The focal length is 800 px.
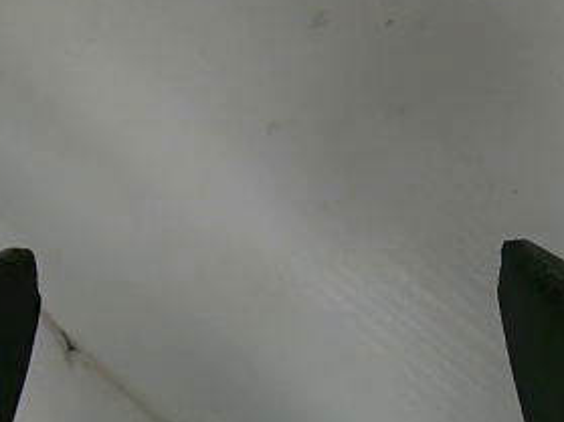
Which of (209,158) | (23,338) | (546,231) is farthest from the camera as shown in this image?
(209,158)

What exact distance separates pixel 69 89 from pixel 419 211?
0.483 ft

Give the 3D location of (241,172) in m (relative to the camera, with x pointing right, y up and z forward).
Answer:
(-0.015, 0.015, 0.308)

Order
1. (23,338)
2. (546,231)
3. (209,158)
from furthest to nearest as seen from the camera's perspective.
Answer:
(209,158) > (546,231) > (23,338)

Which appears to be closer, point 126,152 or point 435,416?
point 435,416

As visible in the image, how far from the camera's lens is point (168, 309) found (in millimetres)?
312

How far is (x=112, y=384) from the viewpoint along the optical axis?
31.5 centimetres

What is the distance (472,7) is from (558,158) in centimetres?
6.5

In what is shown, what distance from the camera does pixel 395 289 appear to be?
0.975 feet

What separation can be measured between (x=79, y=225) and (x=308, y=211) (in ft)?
0.301

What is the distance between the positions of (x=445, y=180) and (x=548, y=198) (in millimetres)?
37

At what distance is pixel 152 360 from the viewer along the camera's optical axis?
0.313 metres

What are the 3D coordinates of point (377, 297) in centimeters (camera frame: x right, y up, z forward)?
(3.5, -3.2, 29.8)

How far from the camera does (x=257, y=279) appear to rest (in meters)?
0.306

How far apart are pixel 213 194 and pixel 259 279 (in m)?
0.037

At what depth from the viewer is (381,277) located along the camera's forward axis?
29.8 cm

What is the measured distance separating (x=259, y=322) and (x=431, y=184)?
0.271 feet

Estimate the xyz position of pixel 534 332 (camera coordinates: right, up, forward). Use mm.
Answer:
(40, -19, 127)

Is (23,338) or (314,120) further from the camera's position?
(314,120)

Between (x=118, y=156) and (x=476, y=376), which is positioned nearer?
(x=476, y=376)

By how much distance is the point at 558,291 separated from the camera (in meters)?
0.115

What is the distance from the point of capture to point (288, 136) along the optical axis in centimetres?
30.5

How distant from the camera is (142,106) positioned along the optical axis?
0.316 m
